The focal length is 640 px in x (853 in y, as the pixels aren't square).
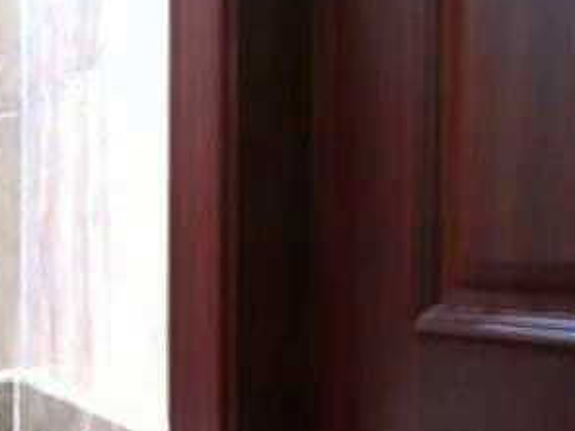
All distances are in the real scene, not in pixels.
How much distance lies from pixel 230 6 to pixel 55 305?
408 millimetres

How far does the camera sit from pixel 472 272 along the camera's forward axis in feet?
1.598

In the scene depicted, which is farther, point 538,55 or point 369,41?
point 369,41

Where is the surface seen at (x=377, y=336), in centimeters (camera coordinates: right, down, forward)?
(7.9, 8.0, 55.0)

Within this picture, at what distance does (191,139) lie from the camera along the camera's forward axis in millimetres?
563

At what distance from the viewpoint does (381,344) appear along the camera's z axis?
546 millimetres

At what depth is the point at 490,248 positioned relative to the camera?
1.563 feet

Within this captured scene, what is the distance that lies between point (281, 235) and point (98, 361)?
0.886ft

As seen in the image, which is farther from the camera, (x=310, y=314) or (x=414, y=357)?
(x=310, y=314)

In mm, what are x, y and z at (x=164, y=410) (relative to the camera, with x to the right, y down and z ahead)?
(-118, 141, 607)

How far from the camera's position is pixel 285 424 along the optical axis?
22.76 inches

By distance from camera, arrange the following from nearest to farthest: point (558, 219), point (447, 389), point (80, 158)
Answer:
1. point (558, 219)
2. point (447, 389)
3. point (80, 158)

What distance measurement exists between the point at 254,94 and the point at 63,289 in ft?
1.172

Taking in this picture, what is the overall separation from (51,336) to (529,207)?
0.604 meters

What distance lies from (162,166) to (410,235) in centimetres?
25.2

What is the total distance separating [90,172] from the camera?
0.740m

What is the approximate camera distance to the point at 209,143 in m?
0.550

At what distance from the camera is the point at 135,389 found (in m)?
0.652

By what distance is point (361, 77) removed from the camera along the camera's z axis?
57.6 cm

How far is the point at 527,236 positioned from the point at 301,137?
0.227 m

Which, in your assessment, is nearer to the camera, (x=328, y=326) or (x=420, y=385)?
(x=420, y=385)

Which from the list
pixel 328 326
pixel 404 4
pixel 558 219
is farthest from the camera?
pixel 328 326

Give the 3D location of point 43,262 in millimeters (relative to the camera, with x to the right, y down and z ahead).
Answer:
(-311, 46, 825)
